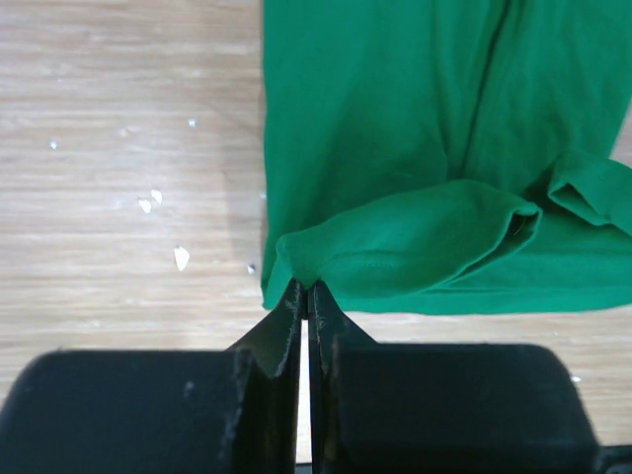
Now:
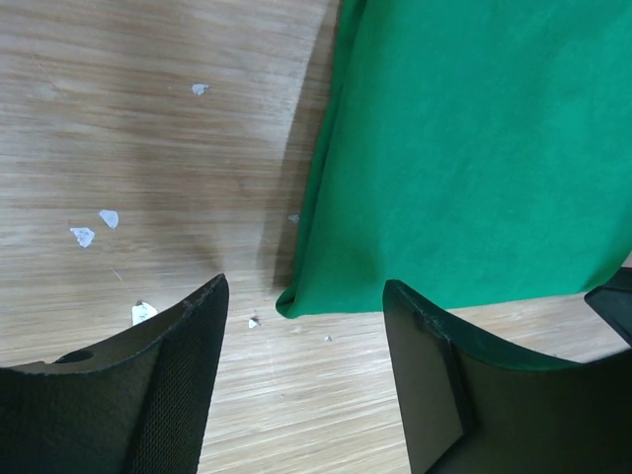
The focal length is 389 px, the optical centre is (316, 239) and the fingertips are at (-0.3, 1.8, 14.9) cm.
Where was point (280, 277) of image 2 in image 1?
[262, 237]
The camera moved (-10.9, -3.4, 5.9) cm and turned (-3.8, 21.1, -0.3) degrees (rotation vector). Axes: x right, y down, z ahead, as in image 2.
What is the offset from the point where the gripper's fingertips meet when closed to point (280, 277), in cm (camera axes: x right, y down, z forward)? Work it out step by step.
Match in image 1: (262, 237)
Lens distortion: small
Without the rotation = (262, 237) rotated by (3.8, -21.1, 0.3) degrees = (100, 208)
Shift in x = 100 - 280 = -180 px
Pixels from centre = 100 - 316 = -216 px
Depth = (focal length * move right - pixels from centre * move ahead) / shift = (389 * (-10.9) - (-216) * 5.9) / (-180) = (-4240.1 - (-1274.4)) / (-180) = -2965.7 / (-180) = 16.5 cm
Right of the camera = (x - centre x) * depth / focal length = (280 - 316) * 16.5 / 389 = -1.5 cm
Down from the camera = (y - centre y) * depth / focal length = (277 - 239) * 16.5 / 389 = 1.6 cm
Offset = (right, down, depth) - fingertips = (-1.5, 1.6, 16.5) - (-0.3, 1.8, 14.9) = (-1.2, -0.2, 1.6) cm
Between the fingers? maybe
